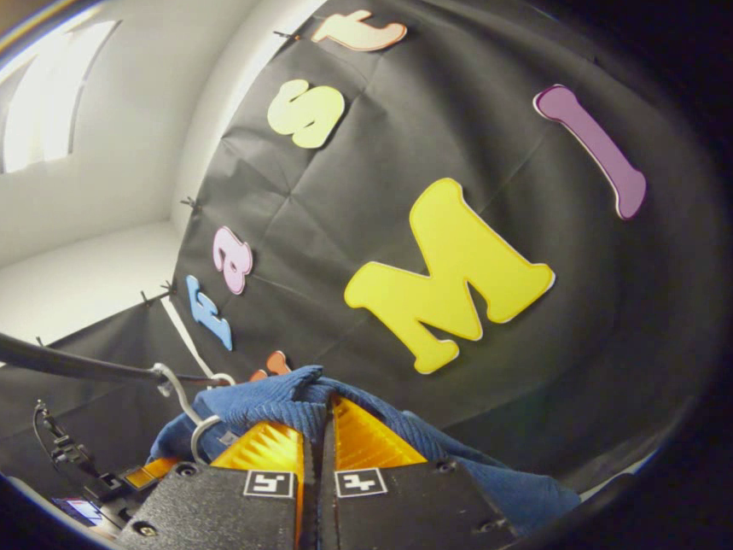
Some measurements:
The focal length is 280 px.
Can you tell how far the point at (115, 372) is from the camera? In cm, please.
13.5

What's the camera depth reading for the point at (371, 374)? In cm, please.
60.3

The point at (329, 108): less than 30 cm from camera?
no

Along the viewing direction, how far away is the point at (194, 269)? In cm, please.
92.8

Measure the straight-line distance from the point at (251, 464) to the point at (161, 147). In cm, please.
234.2

